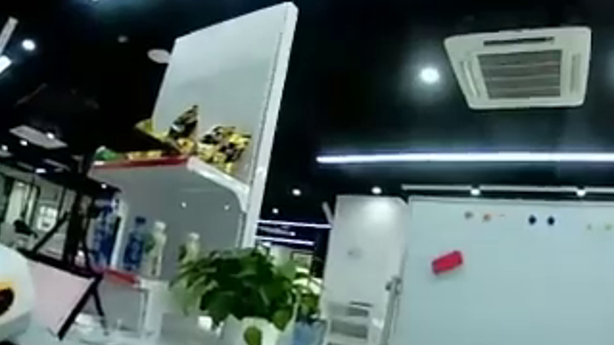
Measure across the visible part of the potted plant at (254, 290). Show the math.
Real size: about 23.3 cm
Edge pixels: (213, 323), (286, 266)
Size in pixels = sqrt((286 - 213)^2 + (323 - 266)^2) = 93 px
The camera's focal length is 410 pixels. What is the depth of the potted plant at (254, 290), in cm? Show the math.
Distance = focal length * real size / size in pixels = 410 * 23.3 / 93 = 102.7 cm
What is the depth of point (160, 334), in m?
1.10
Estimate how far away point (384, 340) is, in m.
1.36
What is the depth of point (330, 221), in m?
5.58
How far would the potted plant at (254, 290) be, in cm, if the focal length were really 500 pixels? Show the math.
Distance = focal length * real size / size in pixels = 500 * 23.3 / 93 = 125.3 cm
